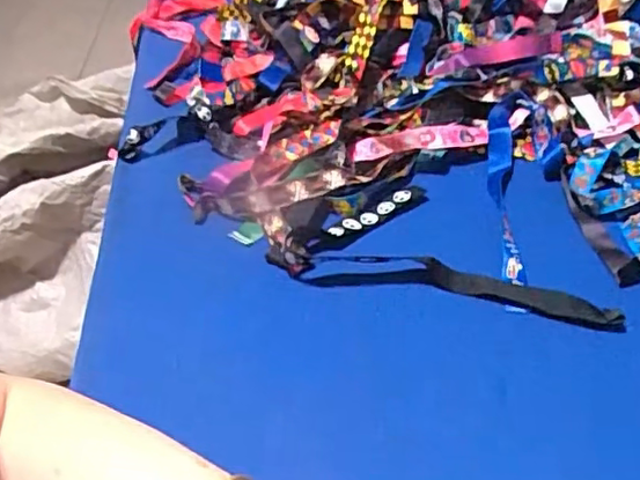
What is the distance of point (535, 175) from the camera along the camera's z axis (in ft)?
1.974

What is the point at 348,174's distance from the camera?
1.879ft

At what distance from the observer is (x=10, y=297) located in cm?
127.7

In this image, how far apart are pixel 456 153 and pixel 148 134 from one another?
0.277 meters

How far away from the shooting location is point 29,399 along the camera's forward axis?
0.363 metres

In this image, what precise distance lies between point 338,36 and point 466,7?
0.451ft

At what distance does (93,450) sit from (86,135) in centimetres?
113.4

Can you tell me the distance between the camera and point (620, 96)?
2.132 feet

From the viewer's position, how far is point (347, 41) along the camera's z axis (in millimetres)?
660

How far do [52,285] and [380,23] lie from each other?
883 mm

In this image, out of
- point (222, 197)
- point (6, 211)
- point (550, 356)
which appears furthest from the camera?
point (6, 211)

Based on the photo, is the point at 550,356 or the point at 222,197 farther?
the point at 222,197

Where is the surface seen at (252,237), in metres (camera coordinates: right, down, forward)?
(-0.054, -0.002, 0.544)

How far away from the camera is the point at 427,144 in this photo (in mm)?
601

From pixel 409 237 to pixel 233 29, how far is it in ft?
1.074

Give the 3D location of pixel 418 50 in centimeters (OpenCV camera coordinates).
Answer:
(10.1, -19.4, 68.8)

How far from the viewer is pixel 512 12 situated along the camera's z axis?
0.692 metres

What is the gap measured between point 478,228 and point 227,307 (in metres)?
0.211

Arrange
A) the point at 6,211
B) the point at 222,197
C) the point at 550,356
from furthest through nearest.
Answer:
the point at 6,211
the point at 222,197
the point at 550,356

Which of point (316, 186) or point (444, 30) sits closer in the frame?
point (316, 186)

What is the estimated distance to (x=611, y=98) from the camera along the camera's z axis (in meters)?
0.653

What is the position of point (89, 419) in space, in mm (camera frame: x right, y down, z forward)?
(-125, 97, 364)
